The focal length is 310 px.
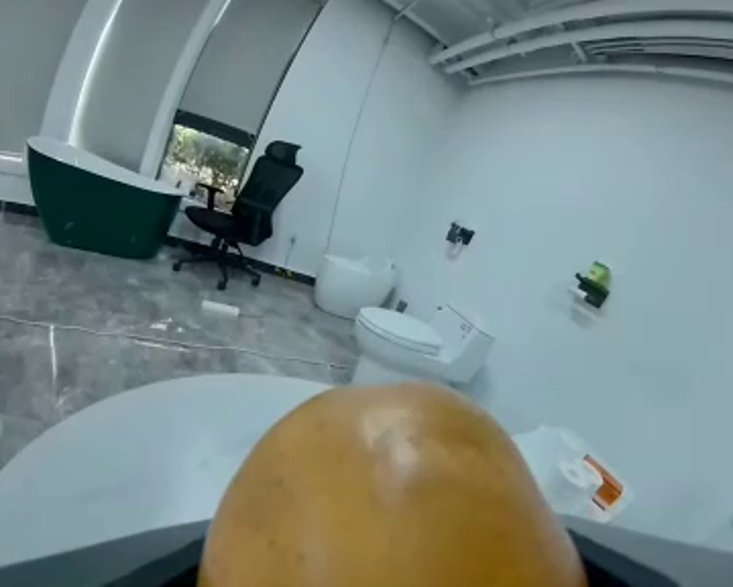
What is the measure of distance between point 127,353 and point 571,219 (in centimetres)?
225.0

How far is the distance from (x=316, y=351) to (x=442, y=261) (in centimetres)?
119.0

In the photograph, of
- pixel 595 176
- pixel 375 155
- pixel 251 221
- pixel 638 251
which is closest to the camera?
pixel 638 251

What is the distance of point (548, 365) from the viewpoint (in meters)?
1.36

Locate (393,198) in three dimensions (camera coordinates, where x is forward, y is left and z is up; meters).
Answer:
(3.027, -0.256, 0.926)

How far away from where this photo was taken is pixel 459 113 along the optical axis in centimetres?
283.0

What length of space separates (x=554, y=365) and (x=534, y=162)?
1365mm

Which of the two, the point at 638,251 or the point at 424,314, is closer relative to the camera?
the point at 638,251

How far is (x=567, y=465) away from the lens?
1.787 feet

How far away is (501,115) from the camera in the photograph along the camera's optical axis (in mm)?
2295

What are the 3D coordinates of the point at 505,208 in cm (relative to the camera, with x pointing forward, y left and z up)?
(196.6, -91.1, 59.6)

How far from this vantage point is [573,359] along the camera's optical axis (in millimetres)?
1265

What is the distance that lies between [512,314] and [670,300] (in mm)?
835

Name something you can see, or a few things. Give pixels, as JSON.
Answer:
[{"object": "table", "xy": [104, 447]}]

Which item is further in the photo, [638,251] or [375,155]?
[375,155]

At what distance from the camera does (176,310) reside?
1.60 meters

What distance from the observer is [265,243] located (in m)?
2.80

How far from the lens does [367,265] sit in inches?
105.45
